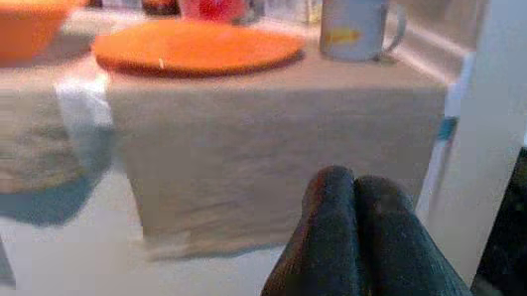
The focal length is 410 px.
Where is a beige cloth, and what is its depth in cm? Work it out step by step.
Location: (221, 153)
Opposite edges: (127, 169), (439, 124)
Size in the image = √((439 - 127)² + (169 - 124)²) = 315 px
Physical size ≈ 31.1 cm
Distance = focal length × physical size / size in the image = 410 × 31.1 / 315 = 40.5 cm
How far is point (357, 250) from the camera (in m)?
0.069
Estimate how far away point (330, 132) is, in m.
0.400
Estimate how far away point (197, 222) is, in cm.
42.9
